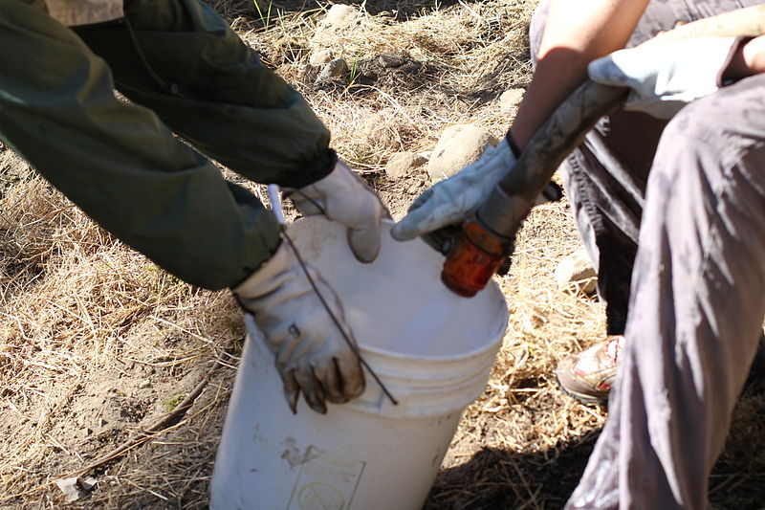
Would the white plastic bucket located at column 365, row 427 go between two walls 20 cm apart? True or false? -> false
